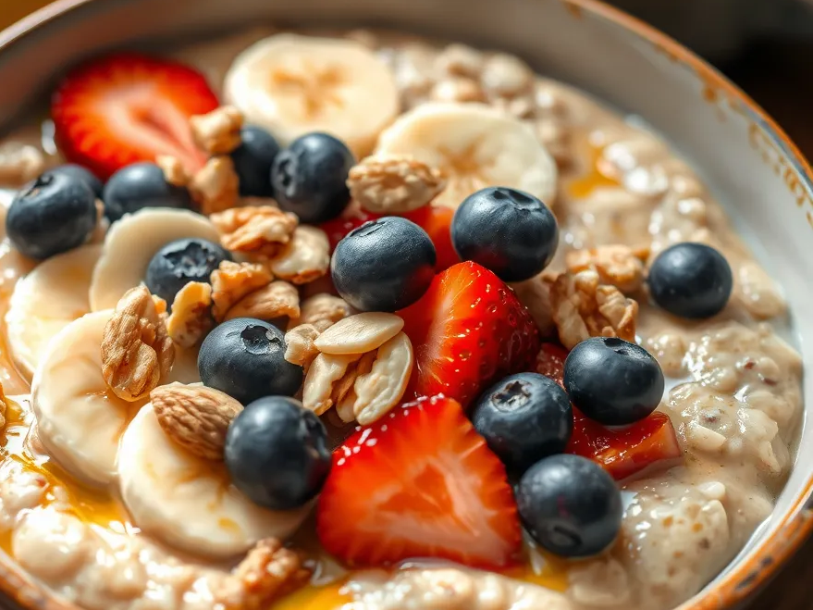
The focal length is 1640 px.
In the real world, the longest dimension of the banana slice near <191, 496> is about 27 mm.
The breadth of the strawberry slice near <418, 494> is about 27 mm.
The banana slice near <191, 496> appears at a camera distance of 236 mm.
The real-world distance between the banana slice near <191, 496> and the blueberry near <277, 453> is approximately 16 mm.
